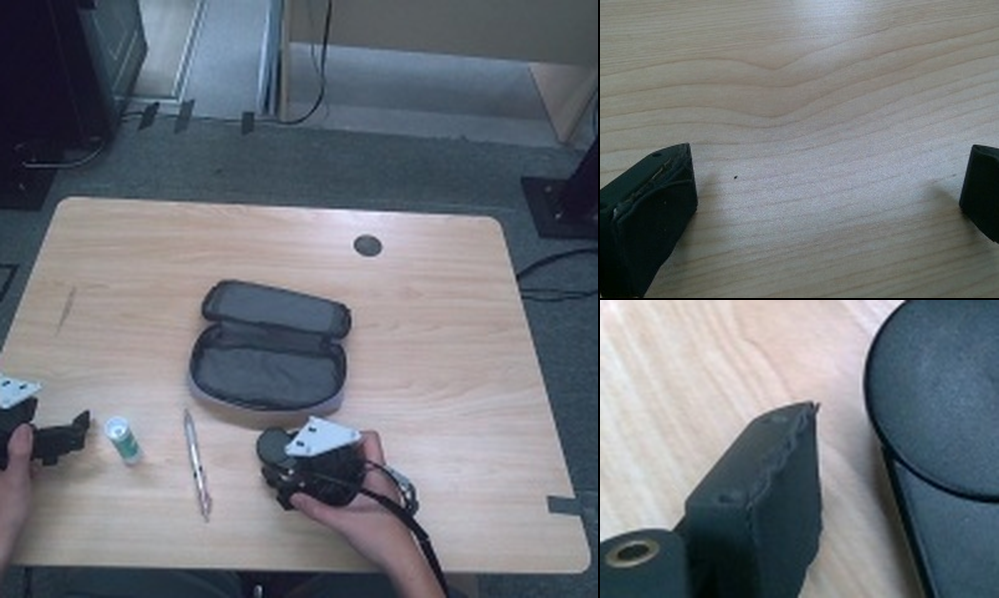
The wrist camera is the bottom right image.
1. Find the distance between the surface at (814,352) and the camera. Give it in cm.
12.7
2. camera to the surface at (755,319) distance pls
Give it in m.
0.134
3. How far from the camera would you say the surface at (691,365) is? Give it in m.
0.132
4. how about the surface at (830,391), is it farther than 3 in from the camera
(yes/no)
Yes.
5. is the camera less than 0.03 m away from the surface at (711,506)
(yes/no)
No.
